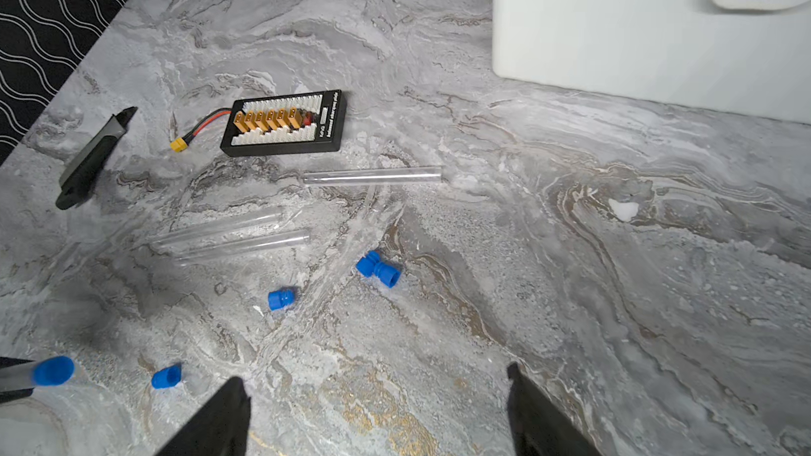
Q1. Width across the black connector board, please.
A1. 7cm

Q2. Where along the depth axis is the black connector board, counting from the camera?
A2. 38cm

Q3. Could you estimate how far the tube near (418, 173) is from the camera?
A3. 33cm

